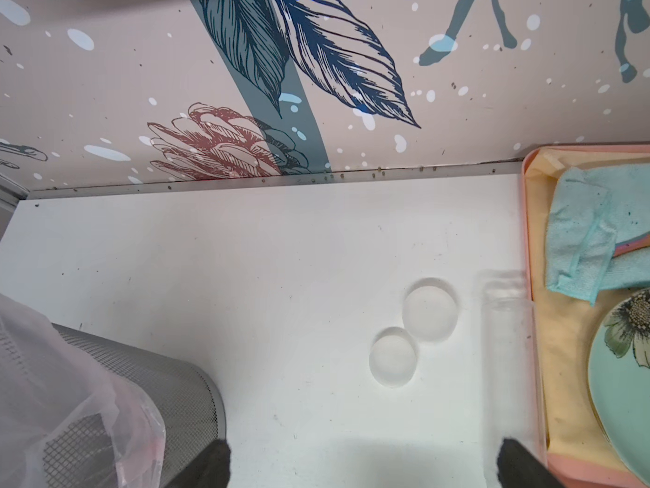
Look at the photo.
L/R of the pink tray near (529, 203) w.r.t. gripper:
right
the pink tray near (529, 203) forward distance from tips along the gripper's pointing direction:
34.2 cm
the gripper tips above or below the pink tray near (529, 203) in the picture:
below
